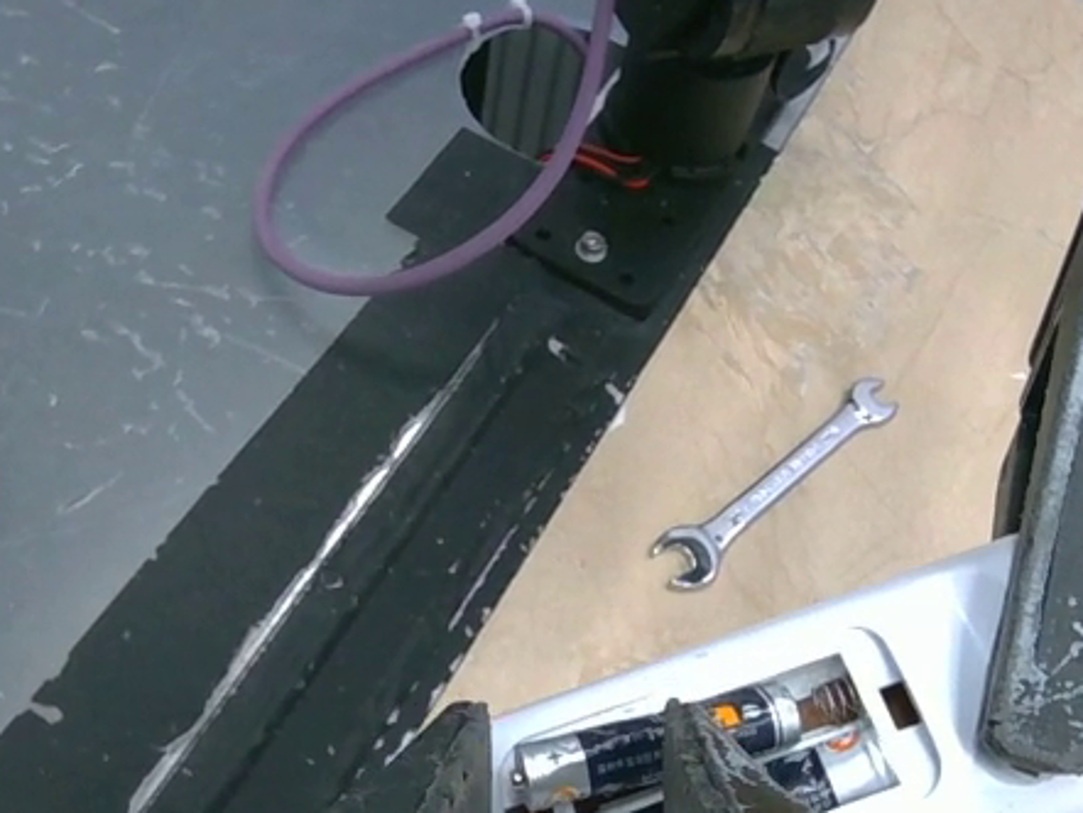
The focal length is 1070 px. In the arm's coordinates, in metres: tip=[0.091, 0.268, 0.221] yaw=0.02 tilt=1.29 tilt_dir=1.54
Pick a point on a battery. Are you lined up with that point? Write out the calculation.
Battery: pixel (603, 760)
Spot straight below the gripper: (571, 738)
Offset right in the picture ≈ 0.005 m
Offset up in the picture ≈ -0.003 m
Picture right, in the arm's axes = (cos(yaw), sin(yaw)) = (cos(0.02), sin(0.02)) = (1.000, 0.020)
Picture up, in the arm's axes = (-sin(yaw), cos(yaw)) = (-0.020, 1.000)
Move = offset right × picture right + offset up × picture up = 0.005 × (1.000, 0.020) + (-0.003) × (-0.020, 1.000) = (0.005, -0.003) m
New position = tip + move = (0.091, 0.268) + (0.005, -0.003) = (0.096, 0.265) m
Distance to move = √(0.005² + (-0.003)²) = 0.006 m
Lined up (within 0.02 m)? 0.006 < 0.02, so yes
